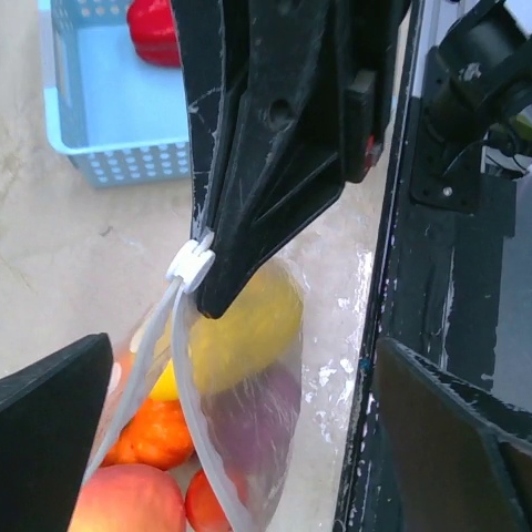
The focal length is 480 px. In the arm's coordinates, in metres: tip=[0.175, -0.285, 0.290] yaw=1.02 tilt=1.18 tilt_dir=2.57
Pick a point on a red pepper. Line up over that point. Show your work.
Red pepper: at (146, 21)
Where the gripper would land: (233, 403)
Error right in the image ≈ -0.095 m
Error up in the image ≈ 0.349 m
Image right, in the arm's axes = (cos(yaw), sin(yaw)) = (cos(1.02), sin(1.02)) = (0.523, 0.852)
Image up, in the arm's axes = (-sin(yaw), cos(yaw)) = (-0.852, 0.523)
Move = error right × image right + error up × image up = -0.095 × (0.523, 0.852) + 0.349 × (-0.852, 0.523) = (-0.347, 0.102) m
Target = tip + move = (0.175, -0.285) + (-0.347, 0.102) = (-0.172, -0.183) m
Distance to move = √((-0.347)² + 0.102²) = 0.362 m
Lined up before moving (within 0.02 m)? 0.362 ≥ 0.02, so no
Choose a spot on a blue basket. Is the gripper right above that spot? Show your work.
Blue basket: at (113, 96)
Where the gripper would land: (233, 403)
Error right in the image ≈ -0.131 m
Error up in the image ≈ 0.300 m
Image right, in the arm's axes = (cos(yaw), sin(yaw)) = (cos(1.02), sin(1.02)) = (0.523, 0.852)
Image up, in the arm's axes = (-sin(yaw), cos(yaw)) = (-0.852, 0.523)
Move = error right × image right + error up × image up = -0.131 × (0.523, 0.852) + 0.300 × (-0.852, 0.523) = (-0.324, 0.045) m
Target = tip + move = (0.175, -0.285) + (-0.324, 0.045) = (-0.149, -0.240) m
Distance to move = √((-0.324)² + 0.045²) = 0.327 m
Lined up (within 0.02 m)? 0.327 ≥ 0.02, so no
